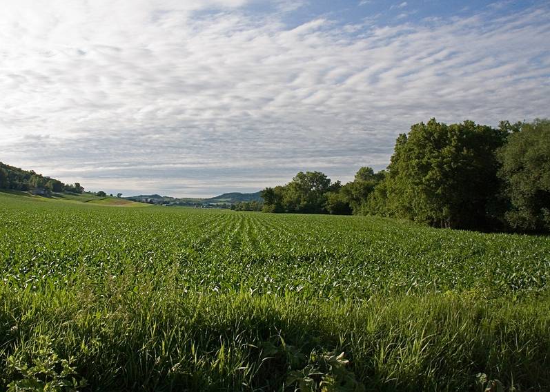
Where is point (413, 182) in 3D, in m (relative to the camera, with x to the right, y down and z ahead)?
(15.43, -1.45, 44.80)

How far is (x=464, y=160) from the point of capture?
41.1 m

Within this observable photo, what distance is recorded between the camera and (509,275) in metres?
14.3

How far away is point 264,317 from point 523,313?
13.1 ft

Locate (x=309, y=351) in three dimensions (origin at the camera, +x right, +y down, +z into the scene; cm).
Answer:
(38, 171, 440)

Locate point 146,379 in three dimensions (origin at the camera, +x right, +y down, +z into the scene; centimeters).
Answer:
(-118, 168, 369)

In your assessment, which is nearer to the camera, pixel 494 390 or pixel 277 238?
pixel 494 390

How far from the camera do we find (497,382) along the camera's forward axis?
384 cm

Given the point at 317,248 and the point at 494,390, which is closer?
the point at 494,390

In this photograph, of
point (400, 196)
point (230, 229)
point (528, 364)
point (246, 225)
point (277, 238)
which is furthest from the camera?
point (400, 196)

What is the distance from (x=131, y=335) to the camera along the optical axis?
417cm

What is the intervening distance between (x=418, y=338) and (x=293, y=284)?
21.8ft

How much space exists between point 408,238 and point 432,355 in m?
25.8

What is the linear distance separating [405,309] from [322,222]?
154 feet

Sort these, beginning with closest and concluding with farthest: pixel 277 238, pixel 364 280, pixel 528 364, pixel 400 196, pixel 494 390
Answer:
pixel 494 390
pixel 528 364
pixel 364 280
pixel 277 238
pixel 400 196

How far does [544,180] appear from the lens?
3251cm

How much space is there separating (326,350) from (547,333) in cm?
320

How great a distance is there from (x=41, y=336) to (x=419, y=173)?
147 ft

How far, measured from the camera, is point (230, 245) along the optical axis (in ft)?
72.9

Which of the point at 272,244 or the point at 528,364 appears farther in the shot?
the point at 272,244

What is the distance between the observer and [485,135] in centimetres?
4470

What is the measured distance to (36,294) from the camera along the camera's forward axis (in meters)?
5.57

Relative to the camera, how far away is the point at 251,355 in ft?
14.1
